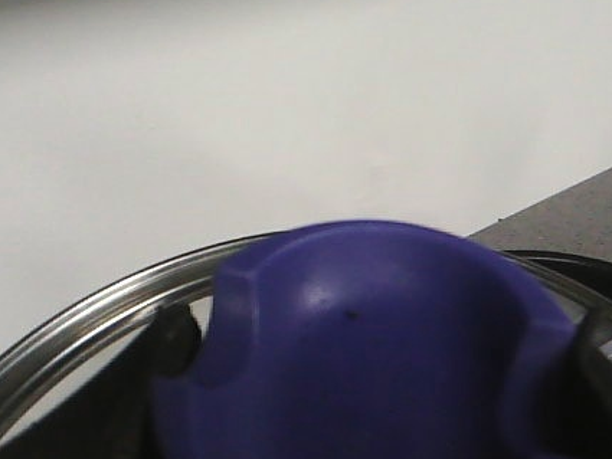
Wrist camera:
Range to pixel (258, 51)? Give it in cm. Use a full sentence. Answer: In camera coordinates, pixel (258, 51) has a depth of 41.2 cm.
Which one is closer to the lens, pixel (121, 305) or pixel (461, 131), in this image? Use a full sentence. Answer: Of pixel (121, 305) and pixel (461, 131), the lower depth value goes to pixel (121, 305).
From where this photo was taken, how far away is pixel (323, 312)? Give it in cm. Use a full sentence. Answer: The distance from the camera to pixel (323, 312) is 11.6 cm.
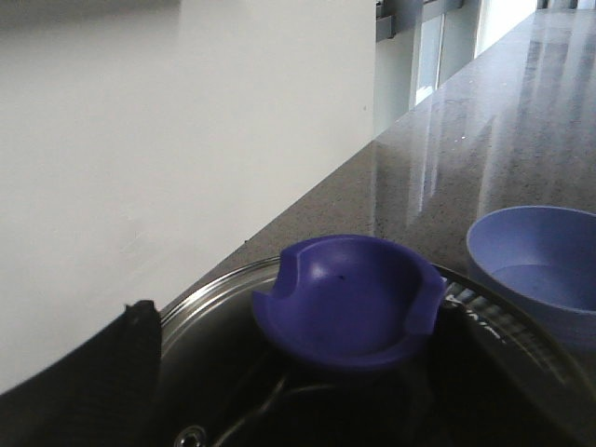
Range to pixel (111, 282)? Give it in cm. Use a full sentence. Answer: In camera coordinates, pixel (111, 282) has a depth of 37.0 cm.
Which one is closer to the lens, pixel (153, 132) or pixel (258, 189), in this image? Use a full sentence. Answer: Of pixel (153, 132) and pixel (258, 189), the lower depth value goes to pixel (153, 132).
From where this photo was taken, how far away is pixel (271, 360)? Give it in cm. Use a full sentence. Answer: The distance from the camera to pixel (271, 360) is 21.9 cm.
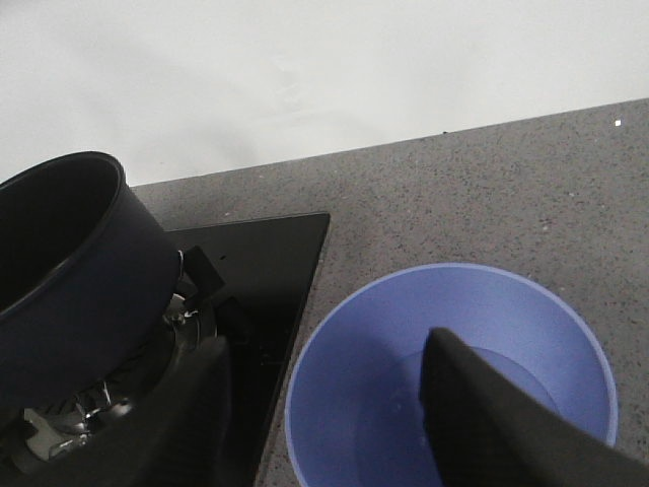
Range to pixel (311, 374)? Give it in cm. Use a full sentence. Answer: In camera coordinates, pixel (311, 374) has a depth of 27.0 cm.
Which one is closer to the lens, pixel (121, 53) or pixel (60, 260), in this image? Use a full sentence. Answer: Of pixel (121, 53) and pixel (60, 260), the lower depth value goes to pixel (60, 260).
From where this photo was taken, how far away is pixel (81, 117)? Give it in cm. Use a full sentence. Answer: The distance from the camera to pixel (81, 117) is 58.6 cm.
